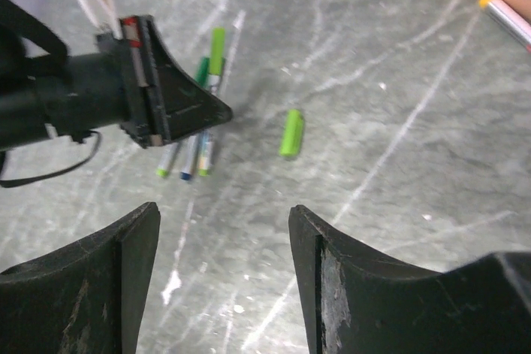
<question>Please say distance from gripper finger tip until the pen at (x=504, y=15).</question>
<answer>9.4 inches</answer>
